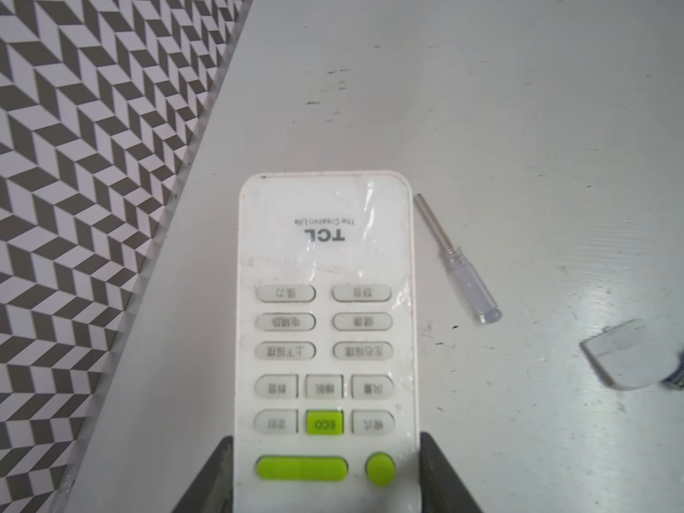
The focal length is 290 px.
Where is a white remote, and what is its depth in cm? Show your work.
Location: (325, 270)
Edges: (234, 346), (416, 346)
Size in the image = 416 - 234 = 182 px
Physical size ≈ 5.4 cm
Distance = focal length * physical size / size in the image = 290 * 5.4 / 182 = 8.6 cm
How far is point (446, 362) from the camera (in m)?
0.269
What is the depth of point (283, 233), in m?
0.091
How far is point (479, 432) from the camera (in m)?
0.247
